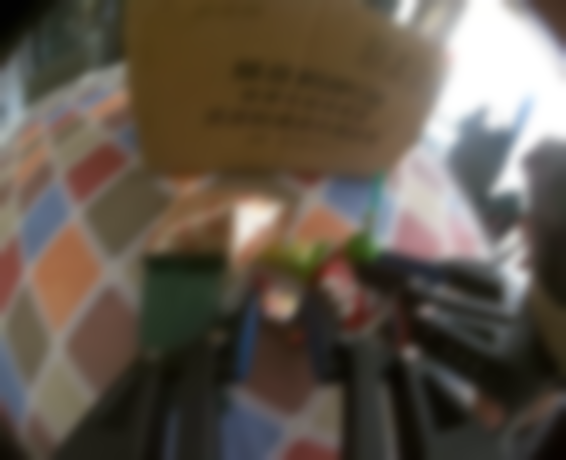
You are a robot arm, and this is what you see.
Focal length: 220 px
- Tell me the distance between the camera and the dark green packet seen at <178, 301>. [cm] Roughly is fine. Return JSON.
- {"value_cm": 11}
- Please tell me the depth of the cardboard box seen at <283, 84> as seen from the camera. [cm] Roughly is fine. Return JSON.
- {"value_cm": 10}
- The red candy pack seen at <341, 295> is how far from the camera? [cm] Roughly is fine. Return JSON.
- {"value_cm": 12}
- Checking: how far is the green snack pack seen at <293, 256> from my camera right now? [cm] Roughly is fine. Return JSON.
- {"value_cm": 13}
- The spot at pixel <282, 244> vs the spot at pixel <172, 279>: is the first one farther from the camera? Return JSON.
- {"value": true}
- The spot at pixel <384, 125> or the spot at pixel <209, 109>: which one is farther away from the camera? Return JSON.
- {"value": "spot at pixel <384, 125>"}
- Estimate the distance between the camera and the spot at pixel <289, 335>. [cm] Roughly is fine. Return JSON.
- {"value_cm": 12}
